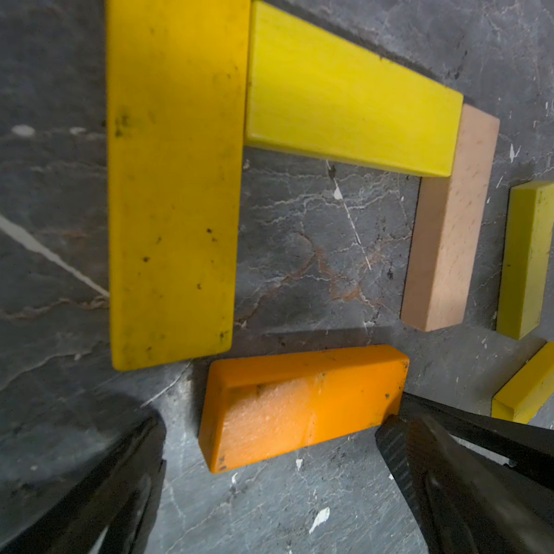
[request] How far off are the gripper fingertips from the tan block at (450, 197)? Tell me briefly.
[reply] About 10.5 cm straight-line.
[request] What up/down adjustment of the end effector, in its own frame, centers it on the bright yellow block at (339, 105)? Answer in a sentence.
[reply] It's 8.6 cm up.
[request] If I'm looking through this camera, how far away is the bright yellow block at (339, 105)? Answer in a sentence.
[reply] Its depth is about 8.9 cm.
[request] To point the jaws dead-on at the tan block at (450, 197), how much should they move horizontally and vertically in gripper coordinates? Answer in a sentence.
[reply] Shift 6.6 cm right and 5.4 cm up.
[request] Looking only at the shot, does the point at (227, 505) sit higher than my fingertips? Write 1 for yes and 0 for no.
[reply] 0.
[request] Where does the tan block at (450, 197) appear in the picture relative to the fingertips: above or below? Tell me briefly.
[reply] The tan block at (450, 197) appears above the fingertips in the picture.
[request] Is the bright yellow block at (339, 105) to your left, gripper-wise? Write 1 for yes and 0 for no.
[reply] 0
